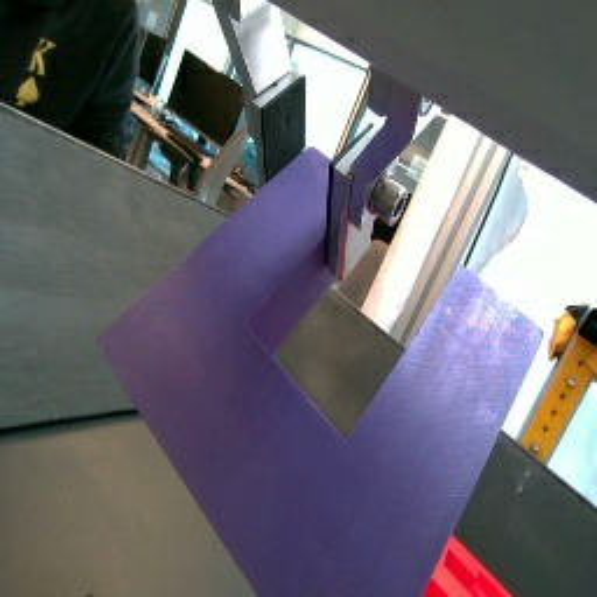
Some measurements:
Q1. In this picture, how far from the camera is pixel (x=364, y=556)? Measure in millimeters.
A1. The range from the camera to pixel (x=364, y=556) is 123 millimeters.

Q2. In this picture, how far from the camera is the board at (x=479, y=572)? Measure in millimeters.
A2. The range from the camera to the board at (x=479, y=572) is 374 millimeters.

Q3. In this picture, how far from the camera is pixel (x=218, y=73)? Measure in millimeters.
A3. The range from the camera to pixel (x=218, y=73) is 2893 millimeters.

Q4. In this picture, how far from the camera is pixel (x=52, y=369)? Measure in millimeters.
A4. The range from the camera to pixel (x=52, y=369) is 299 millimeters.

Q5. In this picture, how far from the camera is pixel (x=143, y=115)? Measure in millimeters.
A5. The range from the camera to pixel (x=143, y=115) is 2381 millimeters.

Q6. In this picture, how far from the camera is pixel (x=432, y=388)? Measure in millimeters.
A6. The range from the camera to pixel (x=432, y=388) is 150 millimeters.

